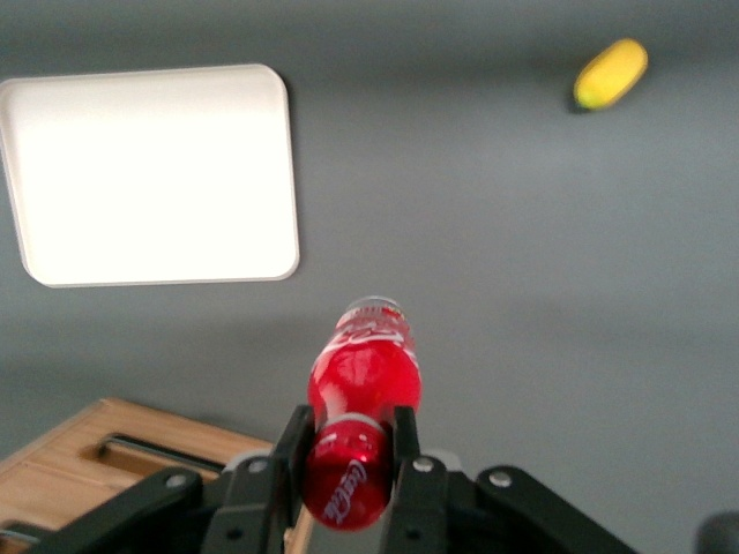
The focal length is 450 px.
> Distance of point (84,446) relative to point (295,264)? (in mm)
336 millimetres
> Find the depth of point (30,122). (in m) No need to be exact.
0.57 metres
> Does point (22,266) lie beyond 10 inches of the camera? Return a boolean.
true
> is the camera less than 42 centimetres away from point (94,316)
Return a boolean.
false
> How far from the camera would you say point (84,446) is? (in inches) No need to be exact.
21 inches
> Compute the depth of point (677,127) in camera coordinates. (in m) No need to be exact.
0.55 metres
